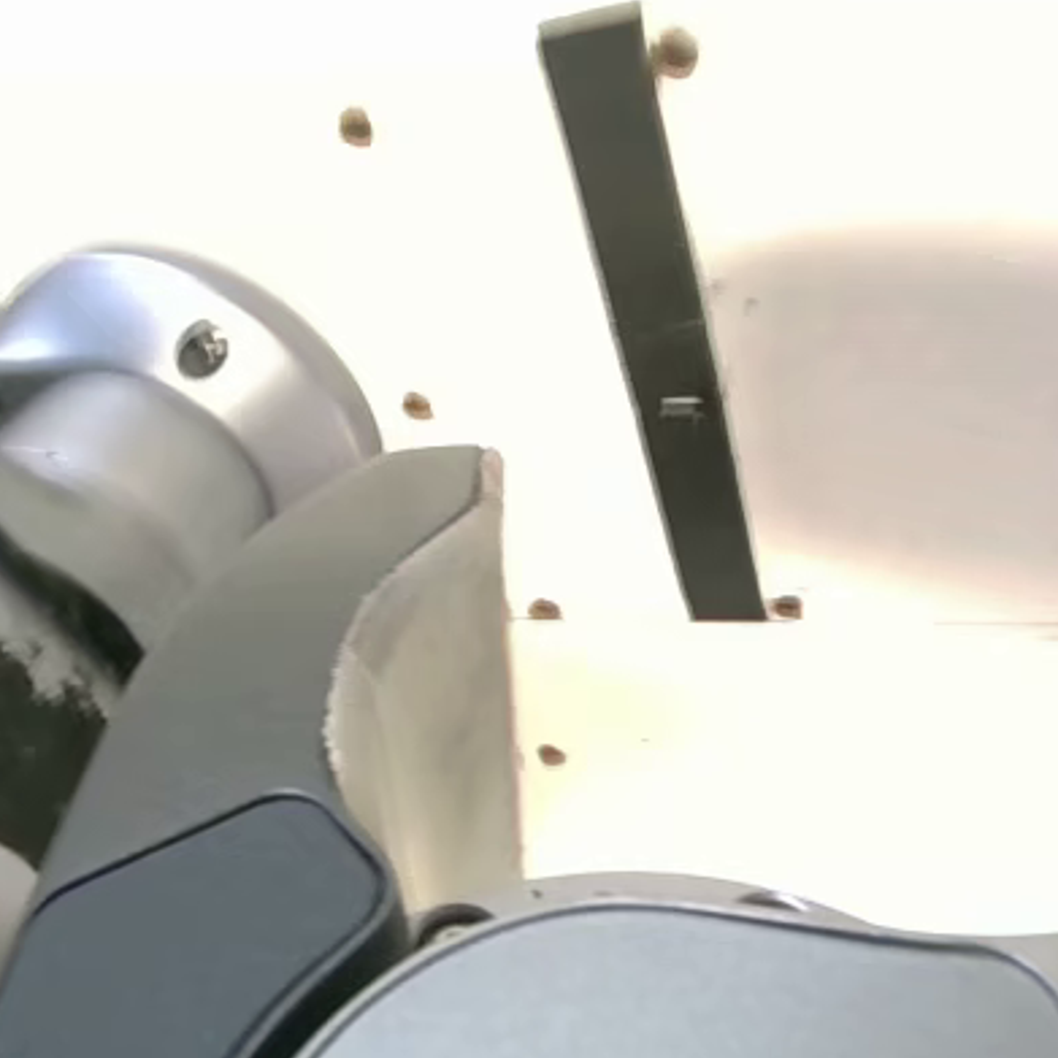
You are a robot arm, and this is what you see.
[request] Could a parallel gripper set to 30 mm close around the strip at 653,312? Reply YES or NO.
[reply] YES
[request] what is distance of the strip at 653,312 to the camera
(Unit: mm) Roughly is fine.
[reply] 218 mm
